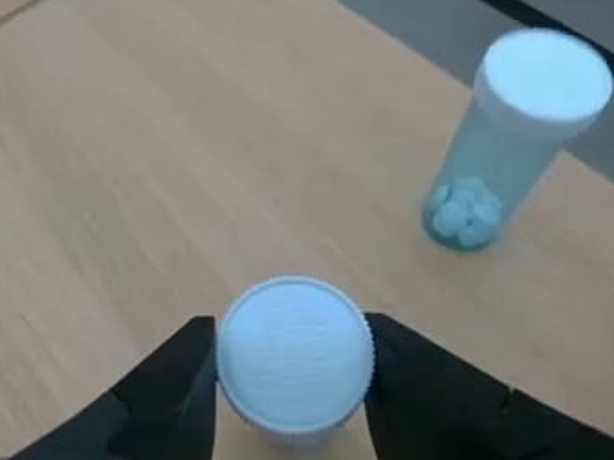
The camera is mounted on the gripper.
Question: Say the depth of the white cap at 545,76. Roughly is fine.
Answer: Around 5in.

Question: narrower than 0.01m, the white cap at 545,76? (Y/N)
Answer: N.

